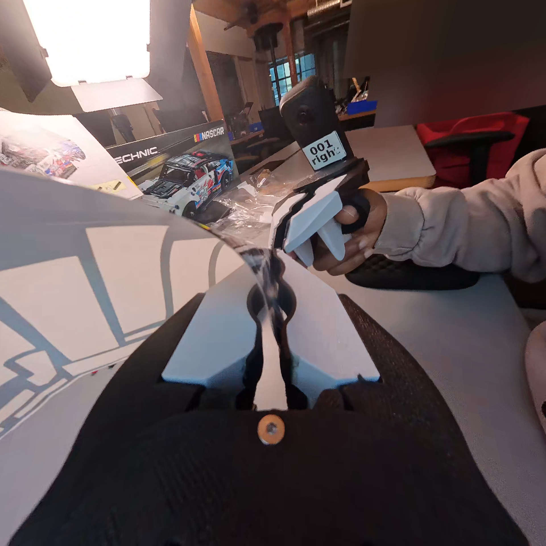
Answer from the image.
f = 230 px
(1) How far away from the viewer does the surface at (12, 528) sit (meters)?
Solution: 0.206 meters
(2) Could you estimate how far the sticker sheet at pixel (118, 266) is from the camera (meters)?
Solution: 0.093 meters
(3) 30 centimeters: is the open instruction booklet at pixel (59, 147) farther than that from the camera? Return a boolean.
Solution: true
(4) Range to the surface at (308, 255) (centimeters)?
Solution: 22.1 centimeters
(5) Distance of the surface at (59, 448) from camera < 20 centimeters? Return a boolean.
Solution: false
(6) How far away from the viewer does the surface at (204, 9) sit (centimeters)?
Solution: 430.5 centimeters
